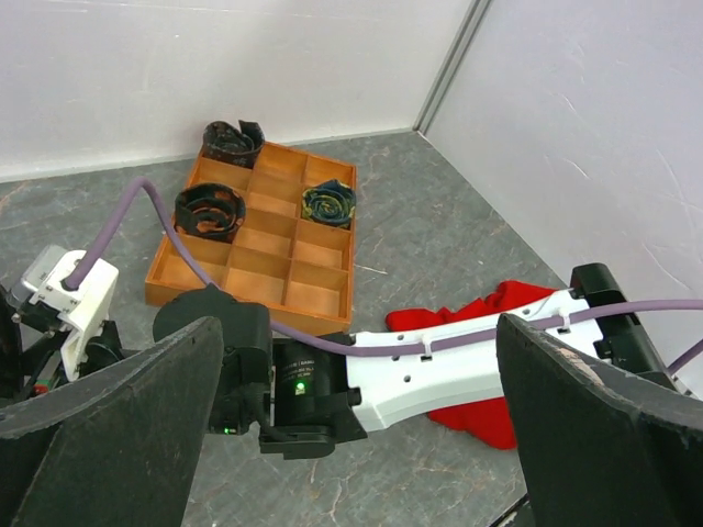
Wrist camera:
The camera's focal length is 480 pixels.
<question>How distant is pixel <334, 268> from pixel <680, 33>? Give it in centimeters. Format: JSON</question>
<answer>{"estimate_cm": 62.7}</answer>
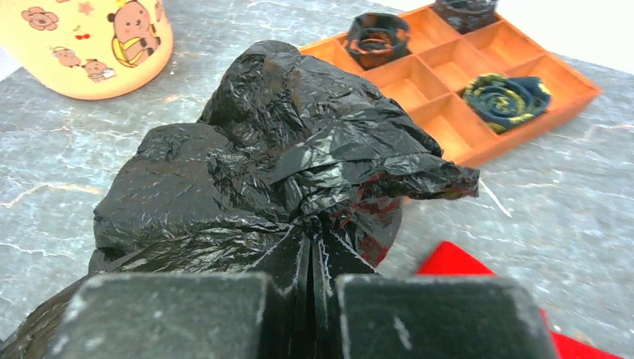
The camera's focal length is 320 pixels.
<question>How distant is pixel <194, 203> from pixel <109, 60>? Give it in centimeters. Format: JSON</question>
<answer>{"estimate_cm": 36.3}</answer>
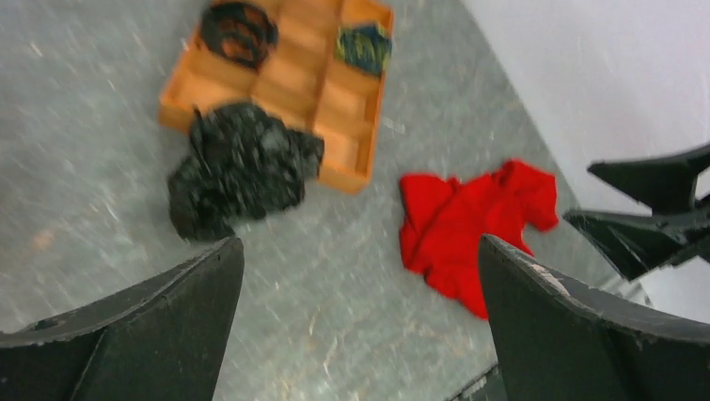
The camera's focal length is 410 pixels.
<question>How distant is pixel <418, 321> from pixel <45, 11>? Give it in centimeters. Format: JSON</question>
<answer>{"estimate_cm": 58.3}</answer>
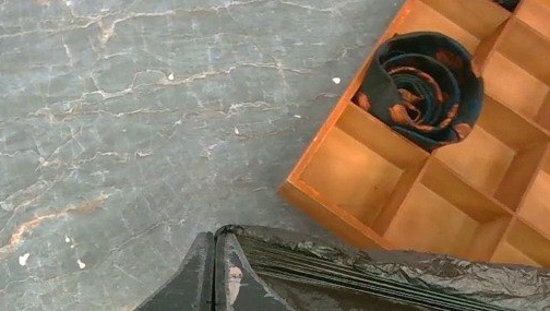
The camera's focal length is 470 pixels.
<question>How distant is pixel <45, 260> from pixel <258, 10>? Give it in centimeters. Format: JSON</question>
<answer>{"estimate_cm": 30.4}</answer>
